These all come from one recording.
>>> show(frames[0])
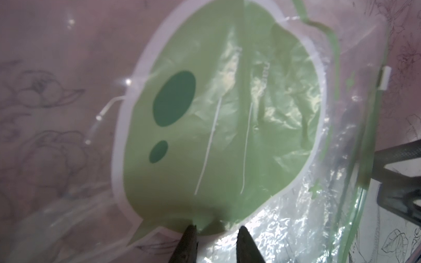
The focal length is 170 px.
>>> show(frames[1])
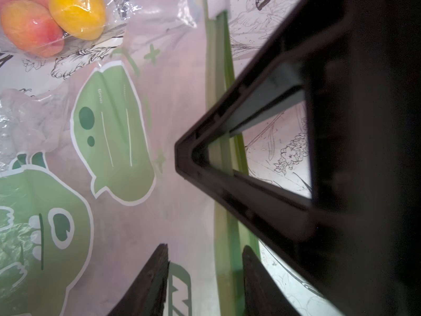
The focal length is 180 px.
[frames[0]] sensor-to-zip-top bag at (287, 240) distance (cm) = 12.6
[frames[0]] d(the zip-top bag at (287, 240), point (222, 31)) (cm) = 13.8
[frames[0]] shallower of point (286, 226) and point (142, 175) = point (142, 175)
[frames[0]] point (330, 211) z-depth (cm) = 14.4
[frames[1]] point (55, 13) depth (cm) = 23.1
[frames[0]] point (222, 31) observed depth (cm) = 8.1
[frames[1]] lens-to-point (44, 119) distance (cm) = 25.8
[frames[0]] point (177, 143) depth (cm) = 8.8
